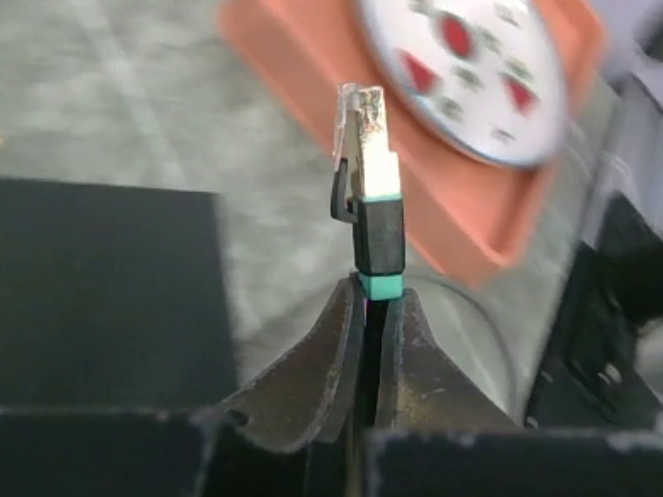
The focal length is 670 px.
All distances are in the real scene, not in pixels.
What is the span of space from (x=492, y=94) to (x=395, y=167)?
0.37 meters

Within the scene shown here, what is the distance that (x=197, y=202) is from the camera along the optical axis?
0.31 metres

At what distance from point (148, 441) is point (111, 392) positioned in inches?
9.58

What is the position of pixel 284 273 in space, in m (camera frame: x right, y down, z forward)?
(-0.024, 0.013, 0.353)

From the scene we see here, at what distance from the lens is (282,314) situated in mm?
345

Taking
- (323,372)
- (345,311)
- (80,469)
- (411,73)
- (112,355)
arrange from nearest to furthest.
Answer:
1. (80,469)
2. (323,372)
3. (345,311)
4. (112,355)
5. (411,73)

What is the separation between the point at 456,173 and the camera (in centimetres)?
43.5

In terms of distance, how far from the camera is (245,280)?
1.112 ft

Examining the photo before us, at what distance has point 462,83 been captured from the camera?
45.2 centimetres

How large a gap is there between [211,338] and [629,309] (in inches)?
13.74

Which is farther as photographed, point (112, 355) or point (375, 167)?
point (112, 355)

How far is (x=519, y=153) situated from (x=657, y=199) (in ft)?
0.83

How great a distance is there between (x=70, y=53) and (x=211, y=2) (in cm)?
9.3

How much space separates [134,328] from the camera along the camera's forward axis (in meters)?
0.28

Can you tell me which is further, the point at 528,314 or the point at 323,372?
the point at 528,314

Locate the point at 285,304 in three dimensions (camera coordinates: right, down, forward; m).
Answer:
(-0.023, 0.028, 0.348)

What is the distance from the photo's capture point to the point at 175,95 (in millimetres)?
349

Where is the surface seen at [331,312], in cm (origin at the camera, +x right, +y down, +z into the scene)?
(0.0, 1.2, 12.6)

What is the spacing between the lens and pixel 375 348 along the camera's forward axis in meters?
0.11

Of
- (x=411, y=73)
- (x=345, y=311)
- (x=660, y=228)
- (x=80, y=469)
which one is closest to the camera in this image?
(x=80, y=469)

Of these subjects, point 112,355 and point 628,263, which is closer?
point 112,355

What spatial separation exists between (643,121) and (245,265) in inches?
20.24

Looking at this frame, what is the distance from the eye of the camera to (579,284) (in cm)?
49.5
